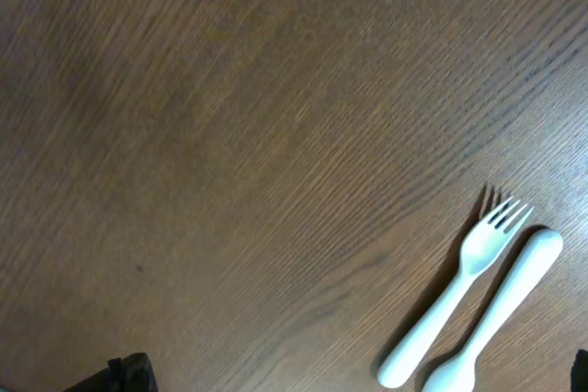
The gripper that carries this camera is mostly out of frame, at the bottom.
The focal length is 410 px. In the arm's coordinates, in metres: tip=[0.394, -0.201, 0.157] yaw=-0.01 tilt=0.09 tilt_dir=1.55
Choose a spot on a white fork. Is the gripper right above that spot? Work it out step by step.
White fork: pixel (484, 244)
Going straight down, the gripper lands at: (354, 195)
Offset right in the picture ≈ 0.081 m
Offset up in the picture ≈ -0.030 m
Picture right, in the arm's axes = (cos(yaw), sin(yaw)) = (cos(-0.01), sin(-0.01)) = (1.000, -0.010)
Picture up, in the arm's axes = (-sin(yaw), cos(yaw)) = (0.010, 1.000)
Move = offset right × picture right + offset up × picture up = 0.081 × (1.000, -0.010) + (-0.030) × (0.010, 1.000) = (0.081, -0.031) m
Goal = tip + move = (0.394, -0.201) + (0.081, -0.031) = (0.475, -0.232) m
Length of the move = √(0.081² + (-0.031)²) = 0.087 m
Lined up (within 0.02 m)? 0.087 ≥ 0.02, so no
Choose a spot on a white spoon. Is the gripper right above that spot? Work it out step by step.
White spoon: pixel (450, 381)
Going straight down, the gripper lands at: (354, 195)
Offset right in the picture ≈ 0.068 m
Offset up in the picture ≈ -0.135 m
Picture right, in the arm's axes = (cos(yaw), sin(yaw)) = (cos(-0.01), sin(-0.01)) = (1.000, -0.010)
Picture up, in the arm's axes = (-sin(yaw), cos(yaw)) = (0.010, 1.000)
Move = offset right × picture right + offset up × picture up = 0.068 × (1.000, -0.010) + (-0.135) × (0.010, 1.000) = (0.067, -0.136) m
Goal = tip + move = (0.394, -0.201) + (0.067, -0.136) = (0.461, -0.337) m
Length of the move = √(0.067² + (-0.136)²) = 0.152 m
Lined up (within 0.02 m)? 0.152 ≥ 0.02, so no
